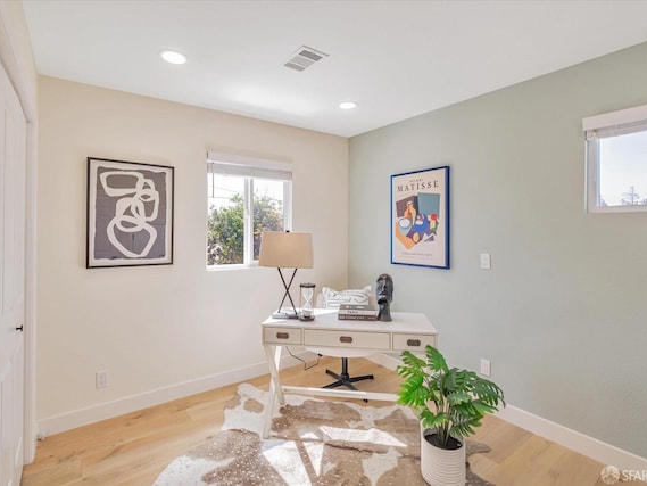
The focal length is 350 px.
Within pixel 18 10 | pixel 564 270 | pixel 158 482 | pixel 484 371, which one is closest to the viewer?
pixel 18 10

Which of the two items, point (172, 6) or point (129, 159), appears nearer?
point (172, 6)

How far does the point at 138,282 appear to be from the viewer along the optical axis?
8.62 feet

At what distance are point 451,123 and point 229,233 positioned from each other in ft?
7.06

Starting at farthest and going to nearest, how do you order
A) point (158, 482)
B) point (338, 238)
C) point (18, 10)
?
point (338, 238)
point (158, 482)
point (18, 10)

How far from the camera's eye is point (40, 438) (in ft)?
7.29

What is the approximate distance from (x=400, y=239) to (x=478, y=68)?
60.8 inches

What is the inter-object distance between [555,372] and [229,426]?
7.25 ft

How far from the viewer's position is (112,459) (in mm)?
2056

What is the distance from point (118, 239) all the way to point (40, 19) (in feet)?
4.46

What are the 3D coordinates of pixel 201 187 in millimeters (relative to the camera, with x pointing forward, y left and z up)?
(2921, 1033, 473)

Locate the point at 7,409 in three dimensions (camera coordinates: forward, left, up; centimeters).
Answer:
(146, 136, -71)

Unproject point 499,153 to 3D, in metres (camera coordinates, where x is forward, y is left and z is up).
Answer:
(2.61, -1.30, 0.67)

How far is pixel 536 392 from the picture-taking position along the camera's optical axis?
2418 mm

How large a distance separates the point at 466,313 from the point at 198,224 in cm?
232

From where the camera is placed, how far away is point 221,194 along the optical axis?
3104 mm

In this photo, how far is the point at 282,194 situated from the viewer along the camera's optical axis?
3.51 m

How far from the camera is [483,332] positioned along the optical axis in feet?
8.87

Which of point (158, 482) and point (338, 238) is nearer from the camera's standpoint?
point (158, 482)

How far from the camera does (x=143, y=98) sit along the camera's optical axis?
263cm

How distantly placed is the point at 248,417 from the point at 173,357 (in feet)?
2.64

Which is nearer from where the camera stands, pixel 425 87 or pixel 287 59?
pixel 287 59

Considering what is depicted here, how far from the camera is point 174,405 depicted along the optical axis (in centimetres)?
270
